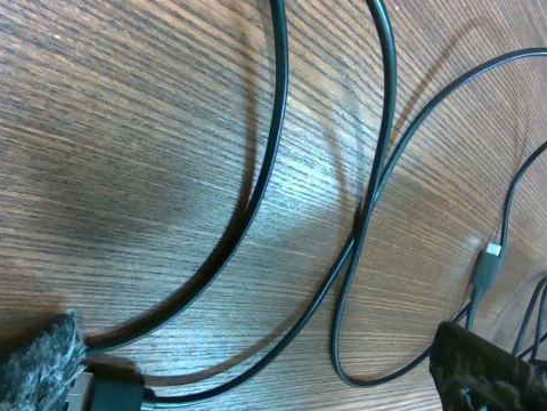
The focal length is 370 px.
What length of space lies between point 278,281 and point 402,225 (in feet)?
0.250

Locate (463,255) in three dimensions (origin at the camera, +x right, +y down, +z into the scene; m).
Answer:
(0.120, 0.032, 0.238)

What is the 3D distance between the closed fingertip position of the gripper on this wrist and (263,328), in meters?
0.053

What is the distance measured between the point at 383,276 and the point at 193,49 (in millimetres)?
143

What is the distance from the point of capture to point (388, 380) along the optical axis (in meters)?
0.231

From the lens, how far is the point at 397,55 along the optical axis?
14.2 cm

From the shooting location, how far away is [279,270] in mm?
141

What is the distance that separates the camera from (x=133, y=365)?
0.115 metres

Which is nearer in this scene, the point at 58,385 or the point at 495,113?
the point at 58,385

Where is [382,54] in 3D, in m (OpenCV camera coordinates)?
(0.040, -0.055, 0.137)

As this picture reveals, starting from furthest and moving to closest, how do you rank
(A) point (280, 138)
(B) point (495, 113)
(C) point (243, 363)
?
(B) point (495, 113)
(C) point (243, 363)
(A) point (280, 138)

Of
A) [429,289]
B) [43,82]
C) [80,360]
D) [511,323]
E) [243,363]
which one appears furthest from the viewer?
[511,323]

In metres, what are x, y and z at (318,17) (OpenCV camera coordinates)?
(0.014, -0.058, 0.115)

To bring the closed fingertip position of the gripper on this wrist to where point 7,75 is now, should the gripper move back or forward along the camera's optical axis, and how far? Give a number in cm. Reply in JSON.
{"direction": "back", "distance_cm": 2.2}

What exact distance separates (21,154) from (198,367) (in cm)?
9.2

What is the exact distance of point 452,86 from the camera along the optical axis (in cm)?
16.9

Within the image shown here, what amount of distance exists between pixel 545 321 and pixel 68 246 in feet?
1.700

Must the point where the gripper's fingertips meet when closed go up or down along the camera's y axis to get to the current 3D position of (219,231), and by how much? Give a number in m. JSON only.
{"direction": "up", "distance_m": 0.026}

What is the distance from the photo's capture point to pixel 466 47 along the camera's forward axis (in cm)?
16.7

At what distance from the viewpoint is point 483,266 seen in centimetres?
25.8

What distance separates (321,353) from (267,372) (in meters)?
0.033

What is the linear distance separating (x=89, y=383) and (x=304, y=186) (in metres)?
0.092

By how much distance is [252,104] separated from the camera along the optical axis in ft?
0.363

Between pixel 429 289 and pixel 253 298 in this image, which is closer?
pixel 253 298

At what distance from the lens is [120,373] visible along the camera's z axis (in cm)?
11.0

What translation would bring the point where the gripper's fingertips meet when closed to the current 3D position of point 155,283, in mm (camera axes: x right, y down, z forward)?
(-31, -10, 15)

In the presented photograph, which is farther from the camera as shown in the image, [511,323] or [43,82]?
[511,323]
